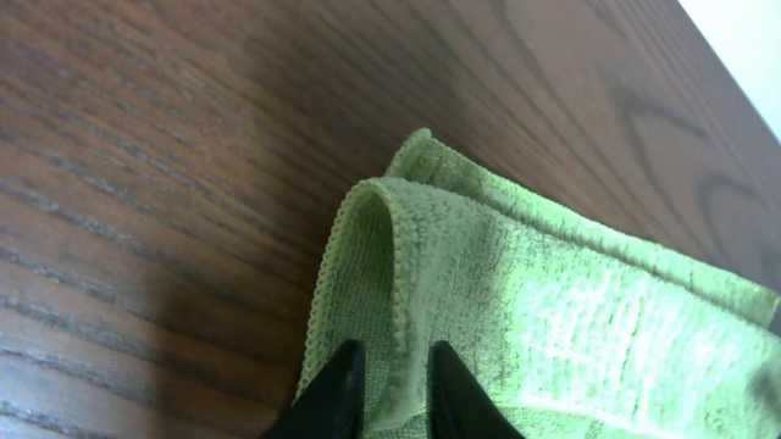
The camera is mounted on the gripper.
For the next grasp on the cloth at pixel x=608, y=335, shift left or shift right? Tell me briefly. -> Should be right.
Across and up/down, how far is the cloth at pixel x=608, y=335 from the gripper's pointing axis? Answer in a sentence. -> Move the gripper 9.8 cm right and 5.3 cm down.
